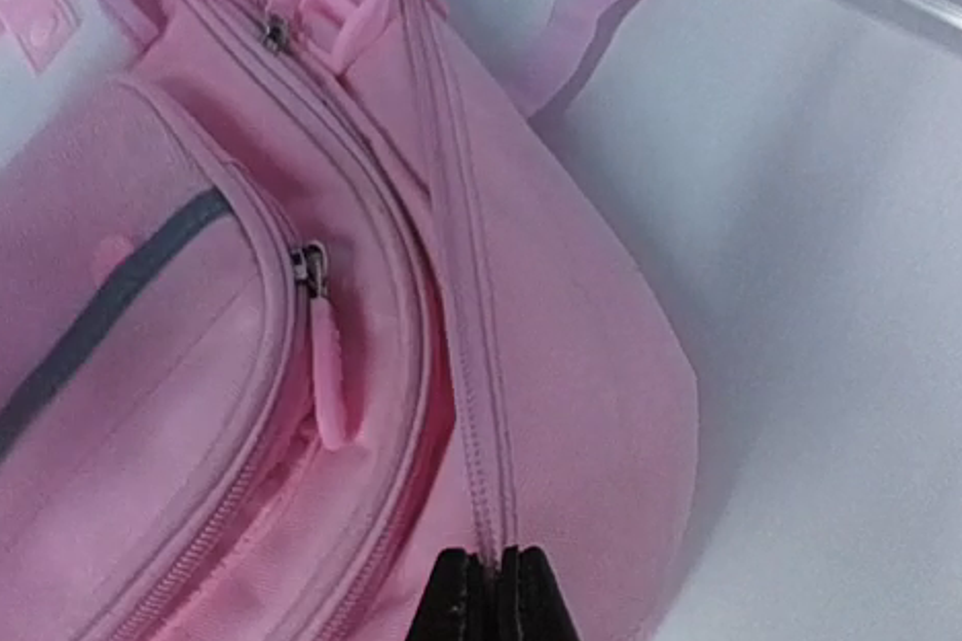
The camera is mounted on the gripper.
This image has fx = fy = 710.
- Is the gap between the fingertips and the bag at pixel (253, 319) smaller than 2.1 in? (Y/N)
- N
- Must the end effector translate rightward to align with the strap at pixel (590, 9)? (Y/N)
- Y
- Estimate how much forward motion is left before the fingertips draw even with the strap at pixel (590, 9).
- Still 25.4 cm.
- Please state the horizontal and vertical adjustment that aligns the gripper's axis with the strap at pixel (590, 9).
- It's 3.7 cm right and 3.4 cm up in the gripper's frame.
